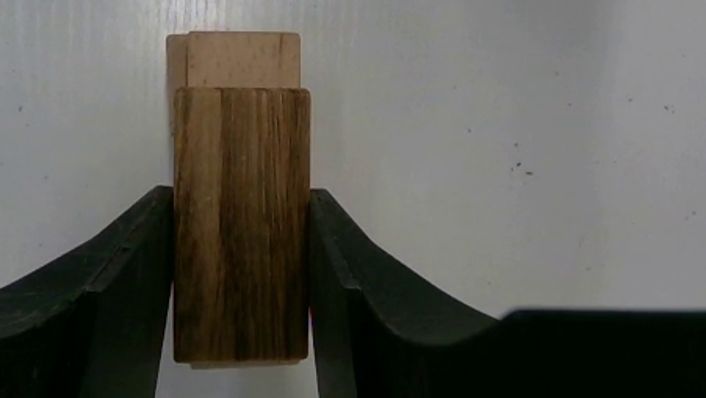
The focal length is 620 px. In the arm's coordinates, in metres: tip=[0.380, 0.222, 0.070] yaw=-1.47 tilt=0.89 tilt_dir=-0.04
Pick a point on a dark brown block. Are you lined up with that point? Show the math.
Dark brown block: at (241, 140)
Going straight down, the gripper lands at: (240, 203)
Error right in the image ≈ -0.001 m
Error up in the image ≈ 0.015 m
Image right, in the arm's axes = (cos(yaw), sin(yaw)) = (cos(-1.47), sin(-1.47)) = (0.101, -0.995)
Image up, in the arm's axes = (-sin(yaw), cos(yaw)) = (0.995, 0.101)
Move = error right · image right + error up · image up = -0.001 · (0.101, -0.995) + 0.015 · (0.995, 0.101) = (0.015, 0.003) m
Target = tip + move = (0.380, 0.222) + (0.015, 0.003) = (0.395, 0.225) m
Length of the move = √(0.015² + 0.003²) = 0.015 m
Lined up (within 0.02 m)? 0.015 < 0.02, so yes
